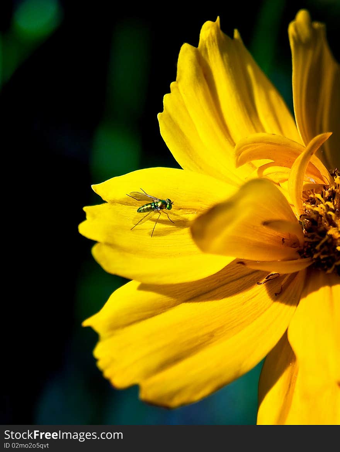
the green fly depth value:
11.4 cm
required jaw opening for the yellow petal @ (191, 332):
1.5 cm
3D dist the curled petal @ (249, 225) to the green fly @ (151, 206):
1.5 cm
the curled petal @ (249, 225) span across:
1.0 cm
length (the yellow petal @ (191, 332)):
2.8 cm
